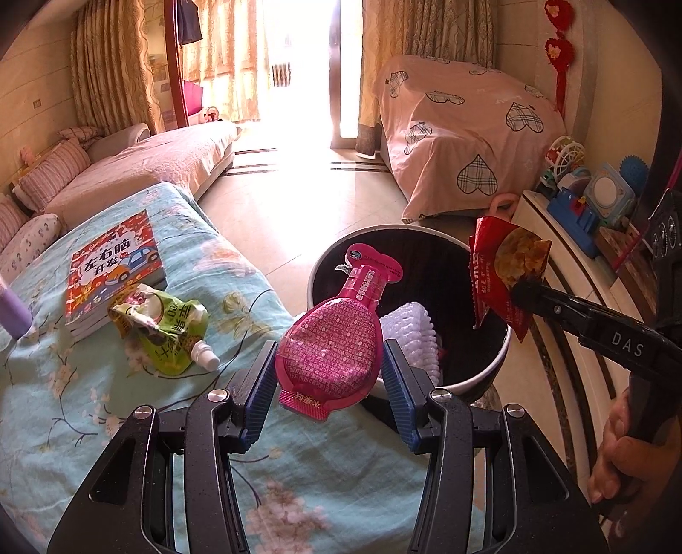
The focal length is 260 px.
I need to know which of point [182, 232] and point [108, 212] is farther from the camera.
[A] point [108, 212] [B] point [182, 232]
Answer: A
What distance is point [218, 408] from the camera at?
[A] 0.07 metres [B] 0.02 metres [C] 0.03 metres [D] 0.15 metres
Answer: A
Compare point [291, 486] with point [263, 175]: which one is closer to the camera?
[A] point [263, 175] [B] point [291, 486]
Answer: B
Quick one: depth of point [426, 103]?
[A] 0.54 metres [B] 3.58 metres [C] 1.90 metres [D] 1.01 metres
Answer: D
From this vantage point, how far off is point [354, 204]?
[A] 0.47 metres [B] 1.37 metres [C] 0.80 metres
Answer: B
Could you work out the distance between point [263, 175] and point [426, 103]?
[A] 1.13 metres [B] 3.60 metres [C] 2.02 metres
Answer: A
